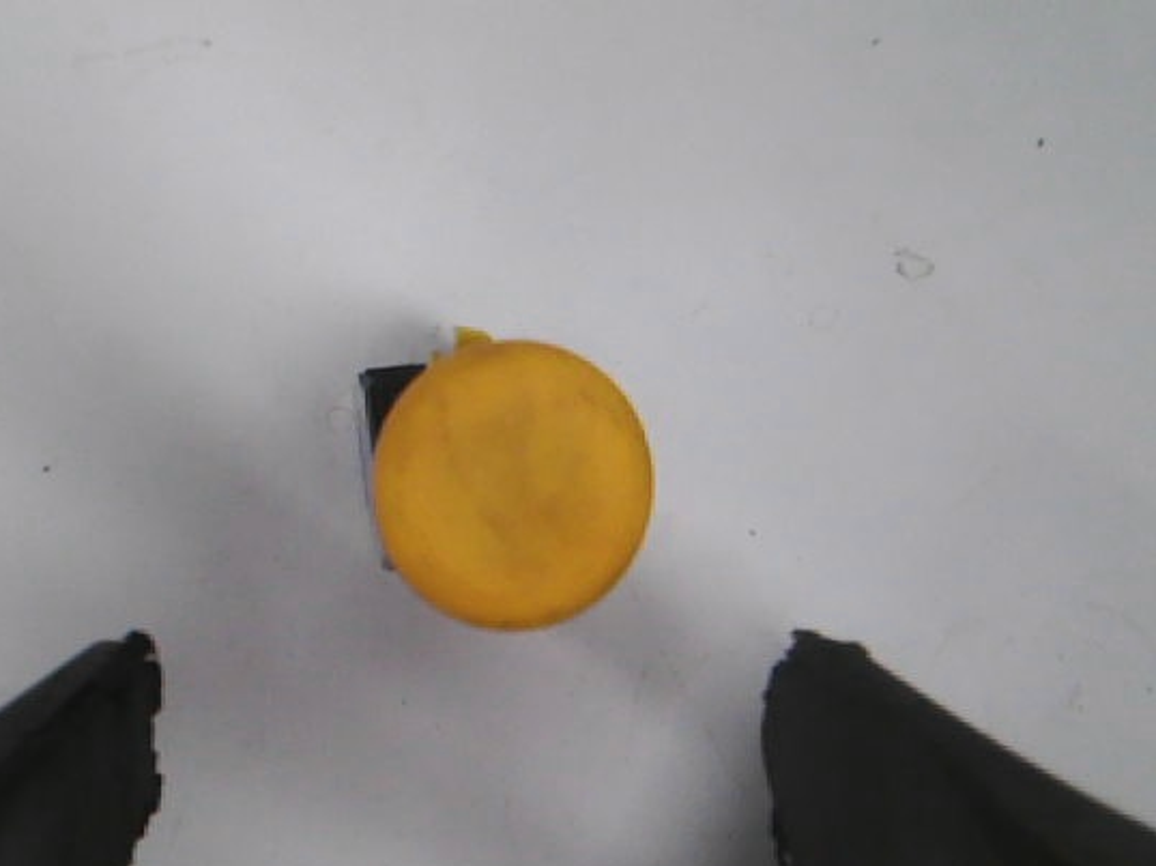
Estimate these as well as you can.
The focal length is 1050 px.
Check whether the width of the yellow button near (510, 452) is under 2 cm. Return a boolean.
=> False
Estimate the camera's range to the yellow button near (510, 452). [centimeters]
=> 13.9 cm
